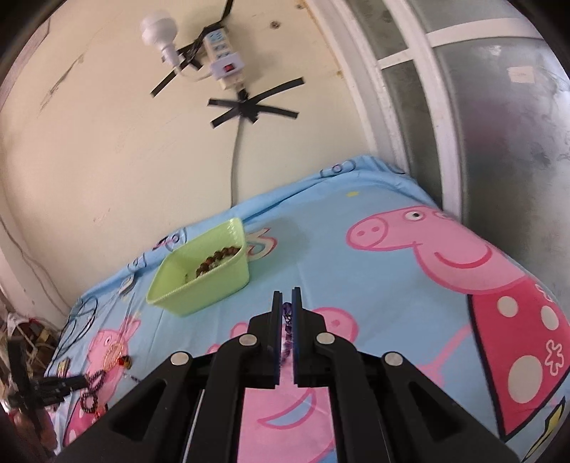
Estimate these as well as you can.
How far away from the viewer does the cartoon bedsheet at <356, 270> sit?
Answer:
9.2 inches
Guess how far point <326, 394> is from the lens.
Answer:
5.4 inches
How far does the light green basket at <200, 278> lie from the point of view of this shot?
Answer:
9.8 inches
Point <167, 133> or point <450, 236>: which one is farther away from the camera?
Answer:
Point <167, 133>
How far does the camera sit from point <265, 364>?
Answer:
2.7 inches
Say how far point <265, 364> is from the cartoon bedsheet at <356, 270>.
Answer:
7.3 inches
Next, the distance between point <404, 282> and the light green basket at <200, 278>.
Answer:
9.0 inches
